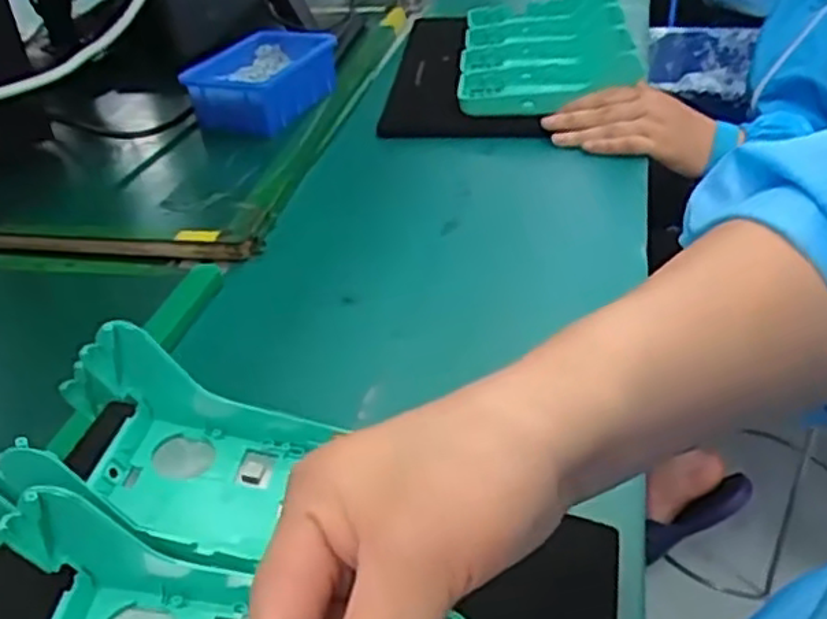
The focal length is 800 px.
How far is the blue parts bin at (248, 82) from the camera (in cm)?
80.1
